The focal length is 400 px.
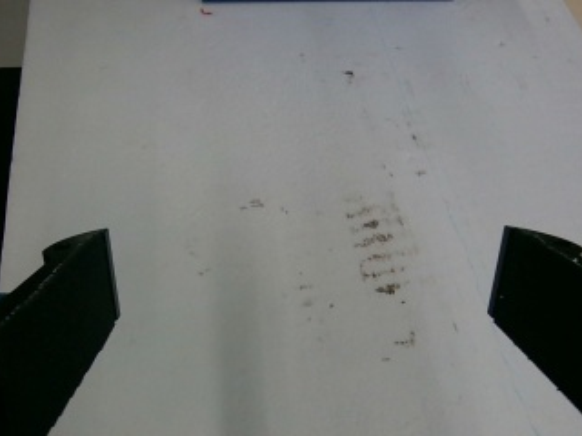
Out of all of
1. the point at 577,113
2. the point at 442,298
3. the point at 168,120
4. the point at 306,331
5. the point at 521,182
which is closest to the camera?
the point at 306,331

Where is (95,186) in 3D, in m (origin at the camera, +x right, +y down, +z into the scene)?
(-0.132, -0.022, 0.257)

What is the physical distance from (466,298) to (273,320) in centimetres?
12.6

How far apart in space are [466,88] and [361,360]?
242 mm

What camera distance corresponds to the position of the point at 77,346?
0.076 meters

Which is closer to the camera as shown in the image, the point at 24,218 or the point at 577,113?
the point at 24,218

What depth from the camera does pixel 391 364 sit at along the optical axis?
240 mm

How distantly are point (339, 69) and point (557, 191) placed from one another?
190 millimetres

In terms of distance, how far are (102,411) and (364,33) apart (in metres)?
0.344

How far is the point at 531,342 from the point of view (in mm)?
87

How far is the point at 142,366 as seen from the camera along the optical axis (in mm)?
219

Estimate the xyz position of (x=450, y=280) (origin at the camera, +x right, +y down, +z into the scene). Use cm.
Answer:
(10.4, 4.1, 26.8)

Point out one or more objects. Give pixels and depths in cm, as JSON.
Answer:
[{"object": "bare tabletop", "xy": [239, 137], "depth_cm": 28.8}]

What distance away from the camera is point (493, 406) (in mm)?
240

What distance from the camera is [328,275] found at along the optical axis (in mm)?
256

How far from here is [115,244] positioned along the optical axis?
0.244 meters

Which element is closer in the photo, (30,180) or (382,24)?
(30,180)

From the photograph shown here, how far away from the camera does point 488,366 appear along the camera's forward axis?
0.818 ft
